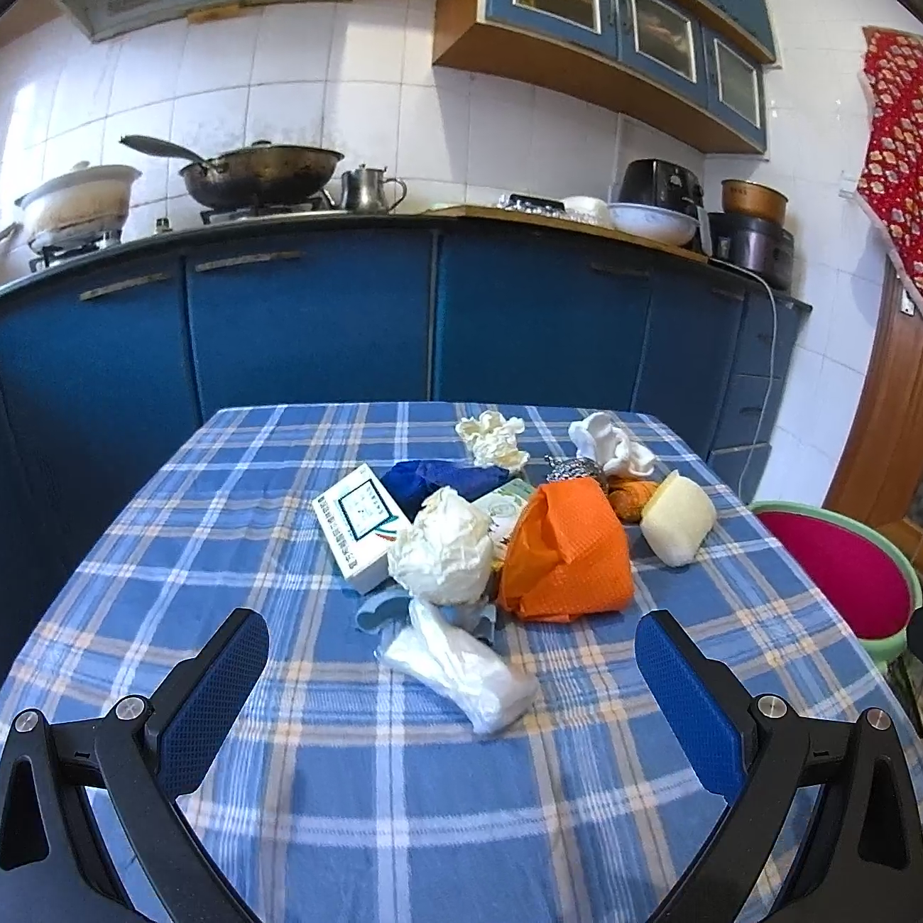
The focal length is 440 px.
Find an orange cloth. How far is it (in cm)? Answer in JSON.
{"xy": [569, 554], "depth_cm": 22.0}
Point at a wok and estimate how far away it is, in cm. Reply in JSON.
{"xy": [260, 171], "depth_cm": 56.2}
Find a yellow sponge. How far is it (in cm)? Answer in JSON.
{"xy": [677, 520], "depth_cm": 27.6}
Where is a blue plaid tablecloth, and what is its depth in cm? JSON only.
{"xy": [339, 774], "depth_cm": 15.2}
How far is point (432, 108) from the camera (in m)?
0.848
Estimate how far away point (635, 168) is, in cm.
90.3
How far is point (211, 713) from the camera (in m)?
0.073
